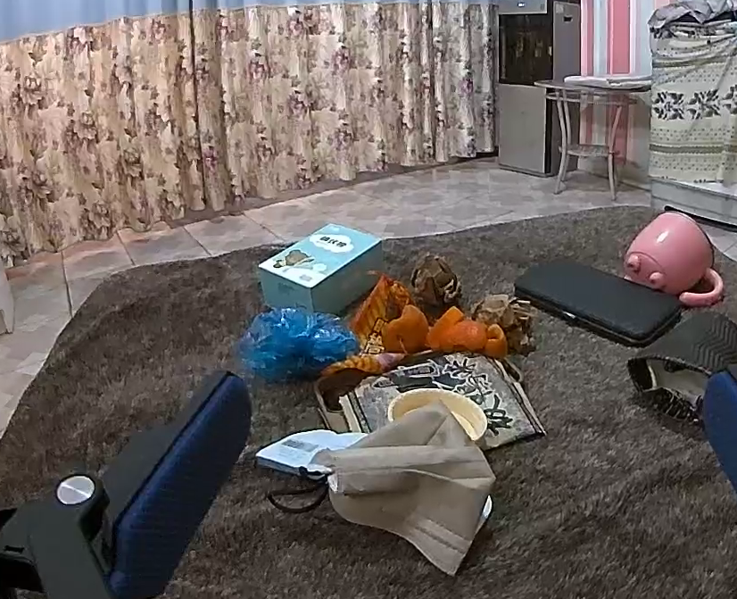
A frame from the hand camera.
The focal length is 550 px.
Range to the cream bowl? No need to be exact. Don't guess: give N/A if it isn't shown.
305 millimetres
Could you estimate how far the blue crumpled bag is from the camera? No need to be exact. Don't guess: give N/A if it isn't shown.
411 millimetres
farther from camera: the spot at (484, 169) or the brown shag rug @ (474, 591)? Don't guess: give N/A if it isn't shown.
the spot at (484, 169)
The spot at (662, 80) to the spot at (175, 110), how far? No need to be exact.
2117 millimetres
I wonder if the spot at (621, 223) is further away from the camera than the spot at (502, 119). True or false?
false
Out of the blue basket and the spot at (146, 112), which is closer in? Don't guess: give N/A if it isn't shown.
N/A
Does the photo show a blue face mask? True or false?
false
